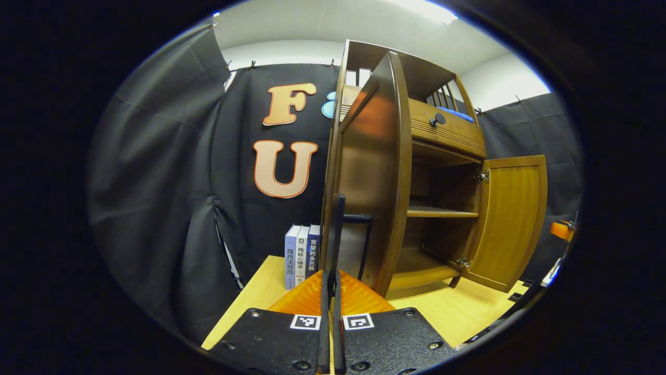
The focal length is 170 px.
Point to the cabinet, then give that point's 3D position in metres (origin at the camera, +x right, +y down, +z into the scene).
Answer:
(443, 135), at (0.336, -0.189, 0.396)

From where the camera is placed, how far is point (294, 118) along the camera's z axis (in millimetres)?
758

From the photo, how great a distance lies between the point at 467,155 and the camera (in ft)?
1.366

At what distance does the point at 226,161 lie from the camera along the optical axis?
71.4 centimetres

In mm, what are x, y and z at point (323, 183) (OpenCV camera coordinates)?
(-38, -36, 792)

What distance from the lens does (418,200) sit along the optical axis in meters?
0.769

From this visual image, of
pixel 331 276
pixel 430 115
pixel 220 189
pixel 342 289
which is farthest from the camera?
pixel 220 189

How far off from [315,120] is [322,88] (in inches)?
9.62

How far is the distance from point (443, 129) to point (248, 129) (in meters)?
0.868

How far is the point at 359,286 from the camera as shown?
0.099 metres

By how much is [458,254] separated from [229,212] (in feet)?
3.620

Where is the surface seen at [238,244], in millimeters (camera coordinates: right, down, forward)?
(-533, 346, 793)

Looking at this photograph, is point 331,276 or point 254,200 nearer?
point 331,276

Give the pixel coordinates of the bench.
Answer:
(448,318)

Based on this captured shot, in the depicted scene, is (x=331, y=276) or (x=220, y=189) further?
(x=220, y=189)

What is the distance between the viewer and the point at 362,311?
0.225 feet

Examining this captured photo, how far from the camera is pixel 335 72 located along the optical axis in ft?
2.552

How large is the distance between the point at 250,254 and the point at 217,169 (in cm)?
57.1

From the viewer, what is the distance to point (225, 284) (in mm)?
636
